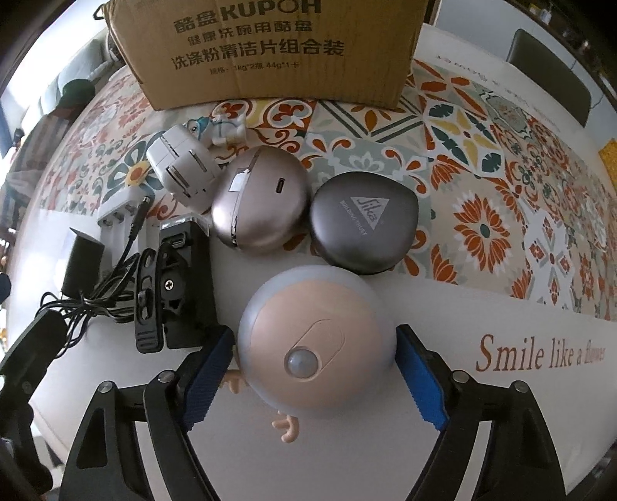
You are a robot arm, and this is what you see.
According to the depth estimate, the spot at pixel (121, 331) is 11.8 cm from the camera.
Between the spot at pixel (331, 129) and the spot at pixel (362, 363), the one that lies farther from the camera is the spot at pixel (331, 129).
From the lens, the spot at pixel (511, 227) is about 13.3 cm away.
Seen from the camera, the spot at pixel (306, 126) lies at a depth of 15.5 cm.
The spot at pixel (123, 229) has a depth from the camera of 13.1 cm.
